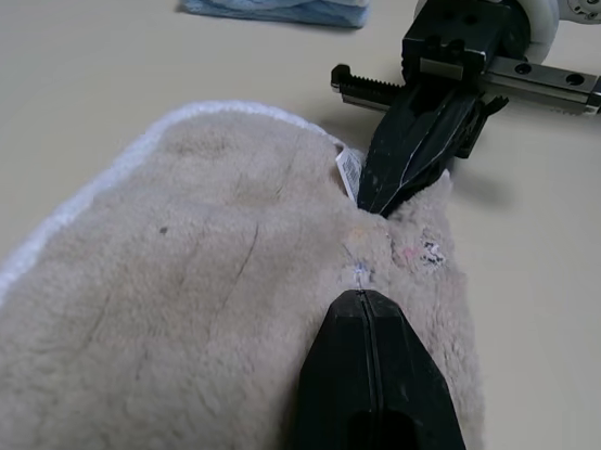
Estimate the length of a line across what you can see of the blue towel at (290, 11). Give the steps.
Physical size ≈ 15.5 cm
Edge pixels: (188, 11), (367, 11)
Size in pixels = 367 − 188 = 179 px
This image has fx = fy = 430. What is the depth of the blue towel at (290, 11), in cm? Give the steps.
Depth = focal length × physical size ÷ size in pixels = 430 × 15.5 ÷ 179 = 37.2 cm
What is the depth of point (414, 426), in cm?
10.4
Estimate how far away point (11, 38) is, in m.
0.32
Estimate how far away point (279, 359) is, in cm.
14.8
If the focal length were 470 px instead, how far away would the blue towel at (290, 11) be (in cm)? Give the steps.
Depth = focal length × physical size ÷ size in pixels = 470 × 15.5 ÷ 179 = 40.7 cm
